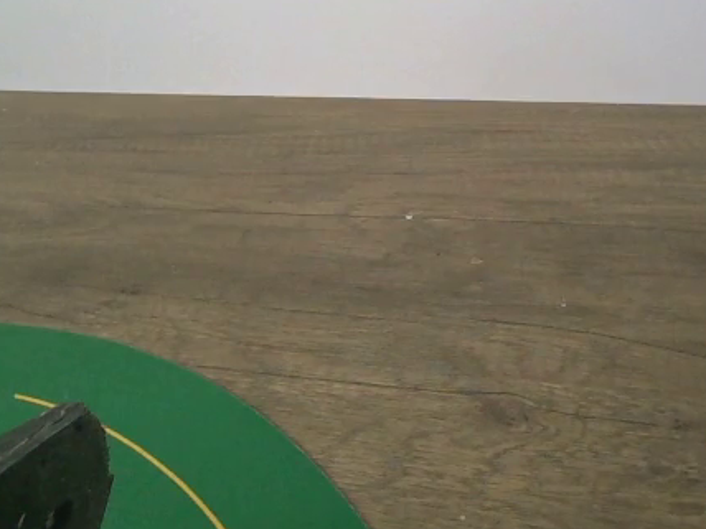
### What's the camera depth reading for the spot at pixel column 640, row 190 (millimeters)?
about 368 mm

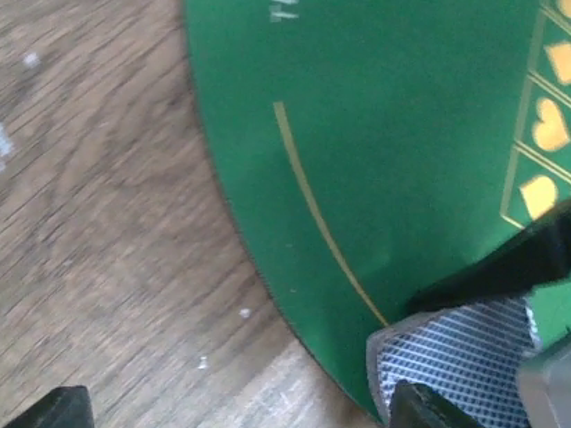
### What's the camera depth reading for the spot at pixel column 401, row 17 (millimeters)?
about 277 mm

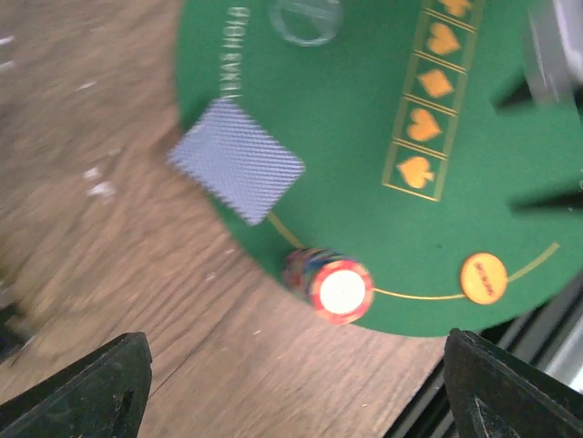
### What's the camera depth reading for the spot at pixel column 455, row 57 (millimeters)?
about 352 mm

